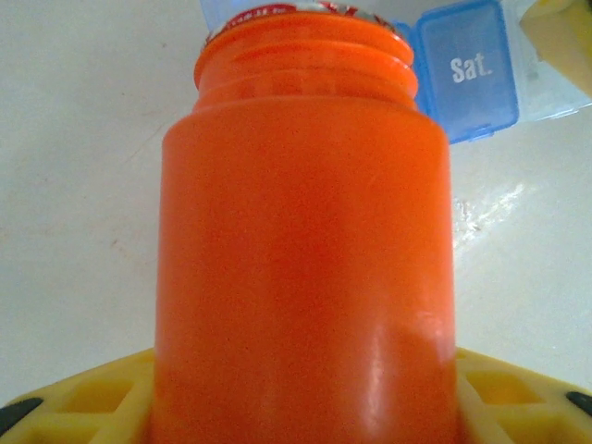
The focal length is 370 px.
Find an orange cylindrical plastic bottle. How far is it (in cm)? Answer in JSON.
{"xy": [305, 323], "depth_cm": 5.4}
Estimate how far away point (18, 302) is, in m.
0.126
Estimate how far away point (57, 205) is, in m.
0.122
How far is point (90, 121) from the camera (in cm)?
11.9
